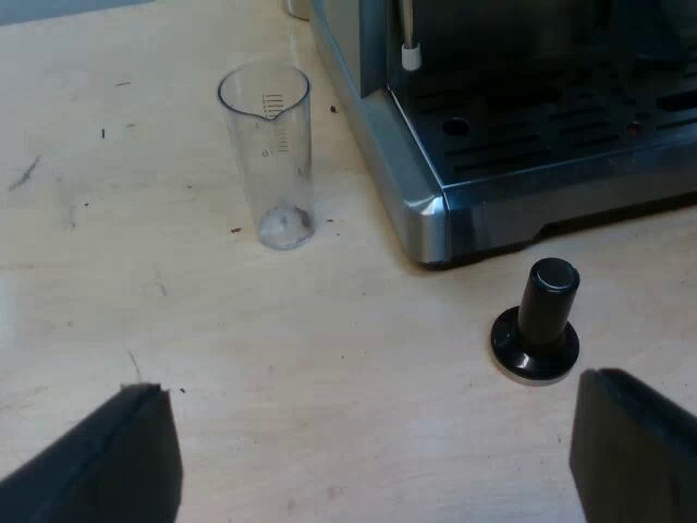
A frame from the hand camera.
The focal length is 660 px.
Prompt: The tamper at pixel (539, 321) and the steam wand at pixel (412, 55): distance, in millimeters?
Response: approx 197mm

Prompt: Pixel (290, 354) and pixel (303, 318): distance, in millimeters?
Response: approx 27mm

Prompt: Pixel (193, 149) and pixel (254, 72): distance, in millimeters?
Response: approx 145mm

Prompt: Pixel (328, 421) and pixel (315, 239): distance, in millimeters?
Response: approx 138mm

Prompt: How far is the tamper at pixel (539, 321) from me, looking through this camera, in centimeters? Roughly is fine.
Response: About 35cm.

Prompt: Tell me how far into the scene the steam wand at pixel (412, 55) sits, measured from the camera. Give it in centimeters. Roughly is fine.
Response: 43cm.

